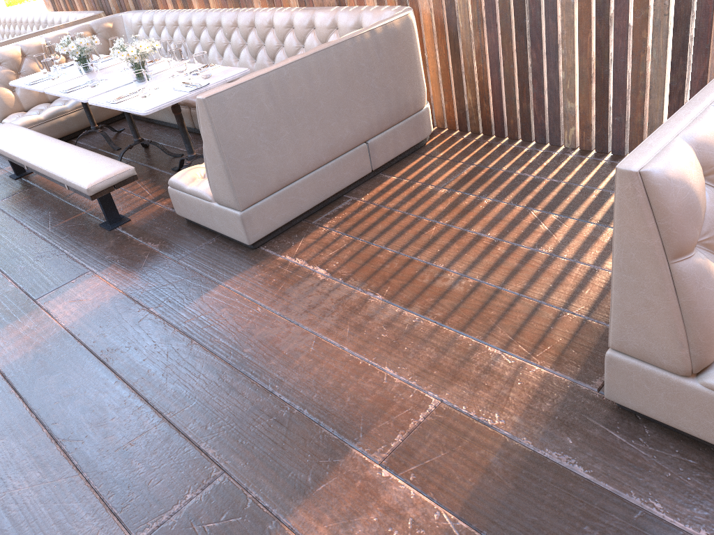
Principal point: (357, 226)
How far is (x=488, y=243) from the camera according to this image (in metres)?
2.92

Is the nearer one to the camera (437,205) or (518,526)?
(518,526)

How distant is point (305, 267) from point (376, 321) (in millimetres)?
614

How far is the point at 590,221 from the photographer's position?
292cm

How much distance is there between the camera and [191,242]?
3490 millimetres

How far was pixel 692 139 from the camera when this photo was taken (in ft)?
5.33

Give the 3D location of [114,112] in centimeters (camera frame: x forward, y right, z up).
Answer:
(596, -234, 110)

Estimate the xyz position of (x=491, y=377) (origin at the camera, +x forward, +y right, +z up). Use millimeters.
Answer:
(2167, 471, -534)

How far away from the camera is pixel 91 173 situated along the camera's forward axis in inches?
142

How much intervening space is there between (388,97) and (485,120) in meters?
0.71

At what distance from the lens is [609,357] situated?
6.03 ft

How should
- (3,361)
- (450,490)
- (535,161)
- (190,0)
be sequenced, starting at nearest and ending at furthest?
(450,490), (3,361), (535,161), (190,0)

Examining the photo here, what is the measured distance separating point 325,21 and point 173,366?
271cm

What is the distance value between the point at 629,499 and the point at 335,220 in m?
2.07

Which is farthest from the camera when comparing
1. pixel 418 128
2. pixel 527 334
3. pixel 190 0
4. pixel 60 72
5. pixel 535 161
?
pixel 190 0

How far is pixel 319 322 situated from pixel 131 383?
31.5 inches

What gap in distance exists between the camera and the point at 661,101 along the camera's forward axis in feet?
10.3

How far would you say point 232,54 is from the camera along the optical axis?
5.17 m

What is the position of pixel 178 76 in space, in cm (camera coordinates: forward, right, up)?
(416, -120, 101)

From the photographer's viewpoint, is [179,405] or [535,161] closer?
[179,405]

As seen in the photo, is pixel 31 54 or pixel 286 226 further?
pixel 31 54

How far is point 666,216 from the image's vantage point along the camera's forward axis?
152 cm

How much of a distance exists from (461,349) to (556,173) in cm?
150
